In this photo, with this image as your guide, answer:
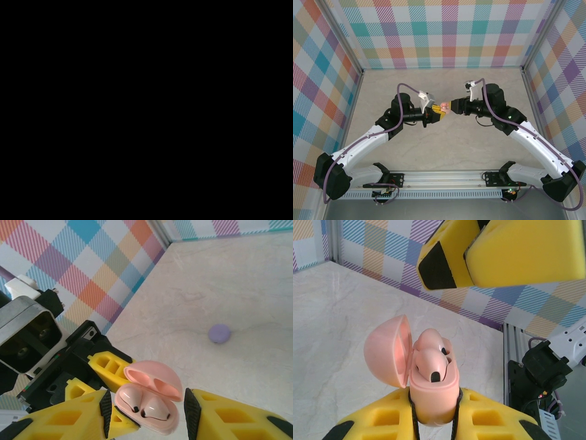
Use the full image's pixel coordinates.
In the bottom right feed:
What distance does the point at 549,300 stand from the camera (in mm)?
655

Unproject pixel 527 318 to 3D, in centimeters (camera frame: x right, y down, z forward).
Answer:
(32.9, -4.4, 70.9)

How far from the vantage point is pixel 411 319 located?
58.3 centimetres

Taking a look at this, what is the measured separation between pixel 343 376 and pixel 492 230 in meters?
0.396

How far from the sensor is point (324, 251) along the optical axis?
71.6 cm

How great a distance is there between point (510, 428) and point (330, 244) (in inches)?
34.45

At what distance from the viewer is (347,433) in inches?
2.20

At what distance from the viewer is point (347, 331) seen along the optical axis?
46.8cm

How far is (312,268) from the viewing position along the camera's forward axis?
63.3 centimetres

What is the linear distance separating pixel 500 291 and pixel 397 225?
429 mm

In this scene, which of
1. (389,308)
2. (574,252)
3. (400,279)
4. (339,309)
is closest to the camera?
(574,252)

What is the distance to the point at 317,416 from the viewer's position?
1.009 ft

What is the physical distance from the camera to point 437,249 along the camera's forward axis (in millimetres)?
105

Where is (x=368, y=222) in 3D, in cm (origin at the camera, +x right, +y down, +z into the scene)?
(-25.7, -38.8, 66.8)

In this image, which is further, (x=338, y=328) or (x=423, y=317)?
(x=423, y=317)

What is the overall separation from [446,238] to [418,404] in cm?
9.0

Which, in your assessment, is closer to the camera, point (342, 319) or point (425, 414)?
point (425, 414)
